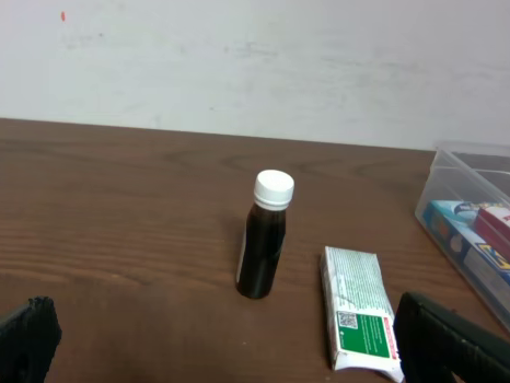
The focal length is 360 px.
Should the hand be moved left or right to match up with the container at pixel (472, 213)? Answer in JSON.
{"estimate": "right"}
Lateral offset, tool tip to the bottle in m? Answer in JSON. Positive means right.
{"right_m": 0.037}
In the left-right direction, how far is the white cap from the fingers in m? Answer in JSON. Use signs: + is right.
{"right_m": 0.043}
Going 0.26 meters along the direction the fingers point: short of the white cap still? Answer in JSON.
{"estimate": false}
